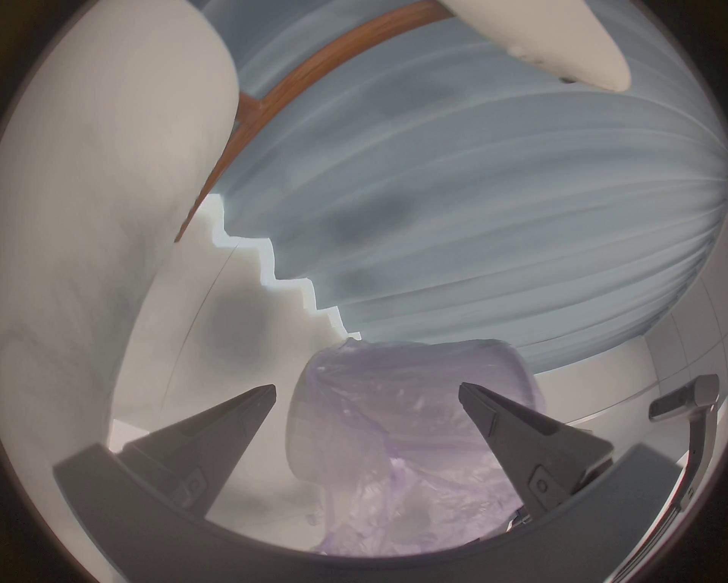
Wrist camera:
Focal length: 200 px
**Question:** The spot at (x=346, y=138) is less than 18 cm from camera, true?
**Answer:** No.

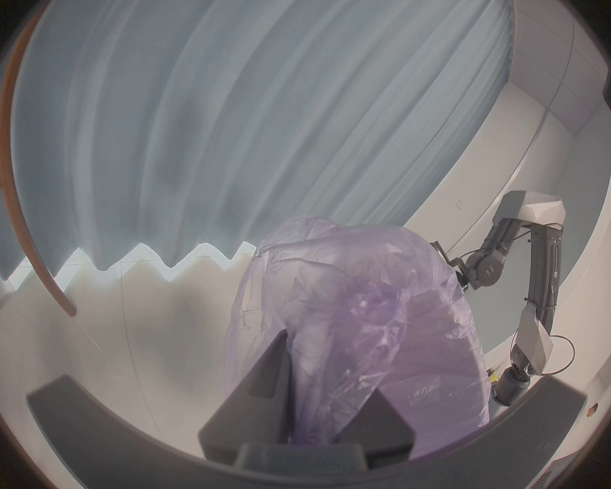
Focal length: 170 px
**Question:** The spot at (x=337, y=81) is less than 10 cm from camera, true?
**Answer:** No.

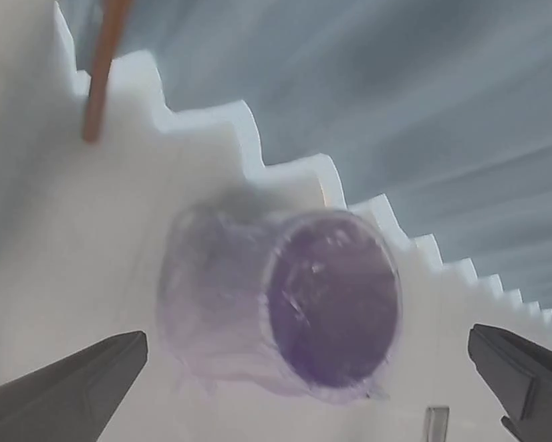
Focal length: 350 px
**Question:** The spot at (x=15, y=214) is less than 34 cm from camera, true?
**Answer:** No.

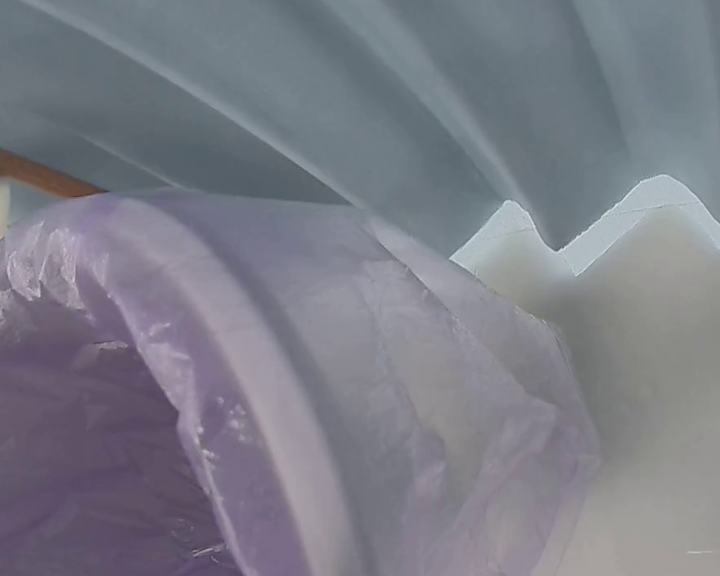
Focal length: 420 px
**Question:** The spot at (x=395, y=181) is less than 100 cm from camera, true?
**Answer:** Yes.

